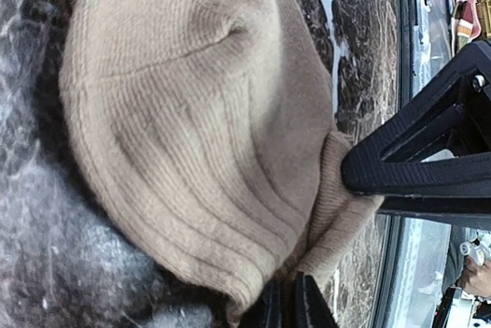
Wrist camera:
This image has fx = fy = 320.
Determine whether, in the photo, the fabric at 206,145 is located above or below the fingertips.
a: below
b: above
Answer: b
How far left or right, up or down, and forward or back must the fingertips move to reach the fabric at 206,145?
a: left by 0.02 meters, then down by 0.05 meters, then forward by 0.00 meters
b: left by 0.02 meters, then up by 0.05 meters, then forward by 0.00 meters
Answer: b
